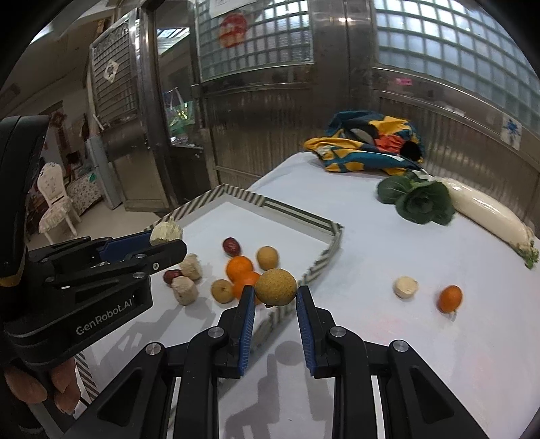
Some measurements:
(1) Could you tell me whether the small round tan fruit near [276, 285] would fit into a gap 5 cm wide?
Solution: Yes
(2) Guess how far the tray is from the lens. Report lengths in cm.
Solution: Roughly 28 cm
